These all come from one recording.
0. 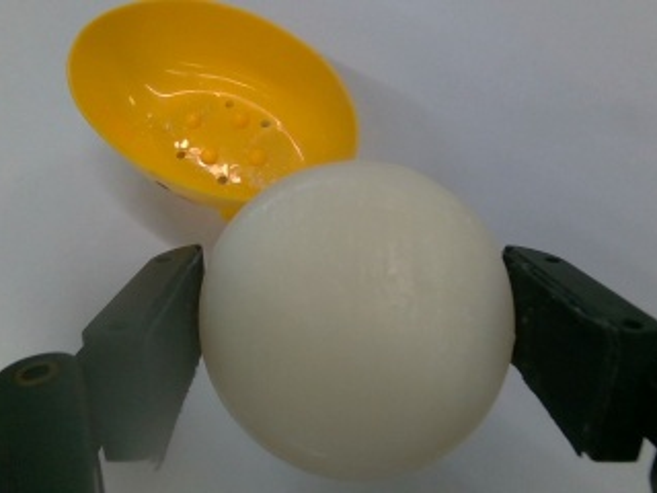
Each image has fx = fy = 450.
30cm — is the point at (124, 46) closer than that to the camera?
yes

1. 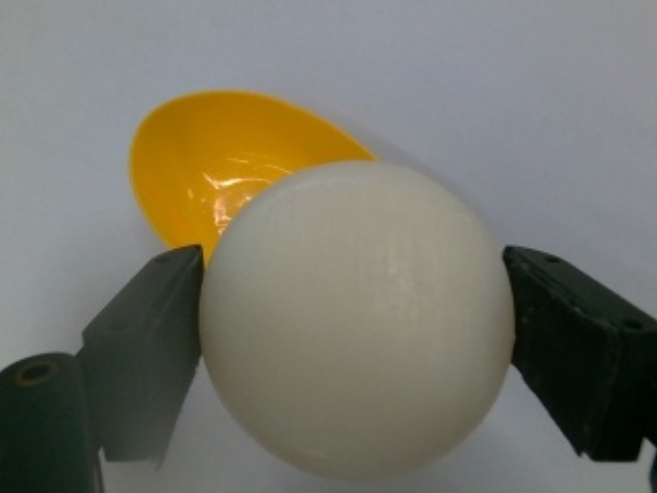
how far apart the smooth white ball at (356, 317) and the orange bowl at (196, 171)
13.5cm

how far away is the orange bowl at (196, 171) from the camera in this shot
18.7cm

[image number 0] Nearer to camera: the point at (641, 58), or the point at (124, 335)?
the point at (124, 335)

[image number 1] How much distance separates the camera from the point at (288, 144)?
18.5cm

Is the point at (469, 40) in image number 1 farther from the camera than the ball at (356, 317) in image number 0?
yes

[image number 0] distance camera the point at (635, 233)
18.7cm

